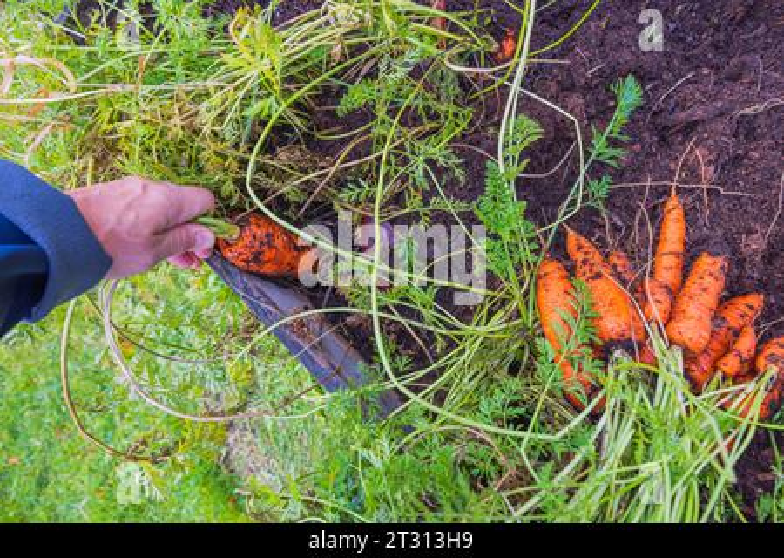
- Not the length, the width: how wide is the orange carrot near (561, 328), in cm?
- Somewhere near 3.1 cm.
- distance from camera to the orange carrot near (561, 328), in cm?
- Approximately 95.5 cm.
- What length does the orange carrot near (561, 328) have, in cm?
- Best guess, 13.5 cm.
